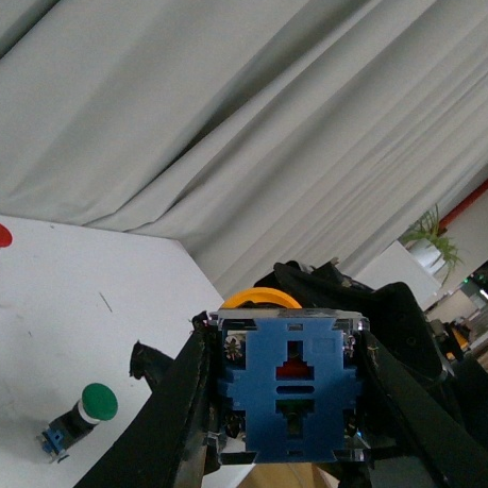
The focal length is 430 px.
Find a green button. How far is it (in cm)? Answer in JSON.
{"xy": [101, 405], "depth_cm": 38.5}
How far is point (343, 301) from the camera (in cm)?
20.1
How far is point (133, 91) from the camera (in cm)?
53.7
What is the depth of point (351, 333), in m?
0.09
